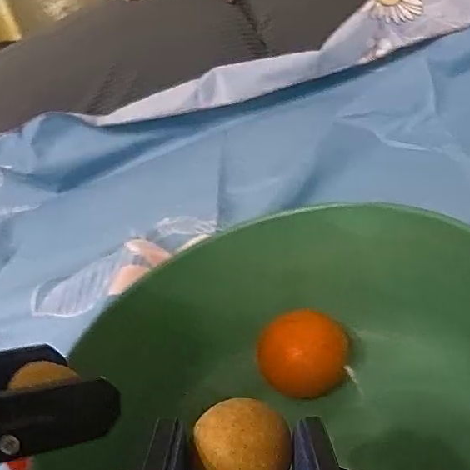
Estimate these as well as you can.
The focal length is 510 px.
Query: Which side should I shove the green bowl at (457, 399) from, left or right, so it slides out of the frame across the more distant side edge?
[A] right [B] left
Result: A
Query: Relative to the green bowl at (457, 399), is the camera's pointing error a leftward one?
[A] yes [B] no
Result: A
